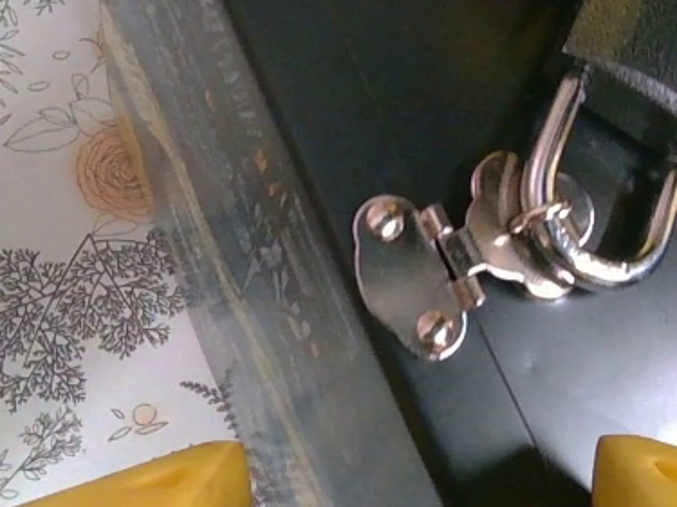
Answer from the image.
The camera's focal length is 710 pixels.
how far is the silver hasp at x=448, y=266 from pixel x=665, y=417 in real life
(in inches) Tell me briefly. Estimated: 1.6 inches.
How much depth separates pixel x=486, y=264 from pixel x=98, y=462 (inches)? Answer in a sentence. My estimate is 6.0 inches.
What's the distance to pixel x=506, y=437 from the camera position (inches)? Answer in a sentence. It's 3.6 inches away.
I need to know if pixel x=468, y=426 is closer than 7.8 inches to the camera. yes
